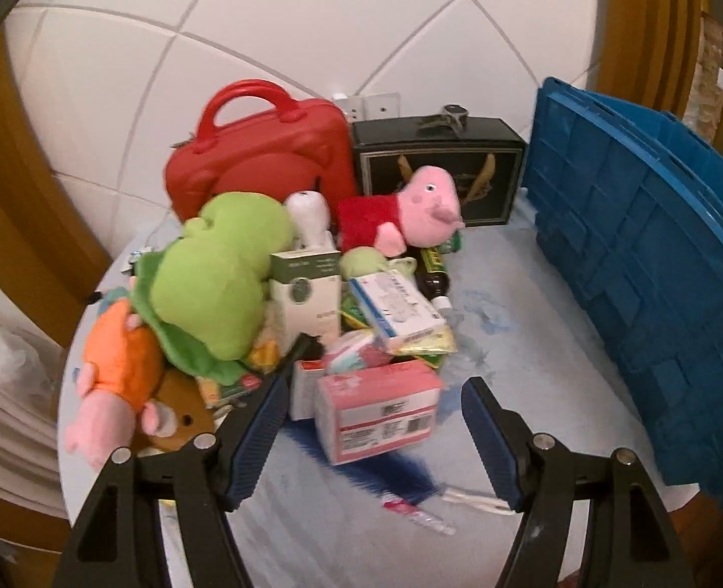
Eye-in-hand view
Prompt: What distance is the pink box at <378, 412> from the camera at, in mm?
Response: 265 mm.

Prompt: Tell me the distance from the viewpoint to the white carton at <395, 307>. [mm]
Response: 346 mm.

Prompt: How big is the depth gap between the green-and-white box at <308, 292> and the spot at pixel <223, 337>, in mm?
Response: 53 mm.

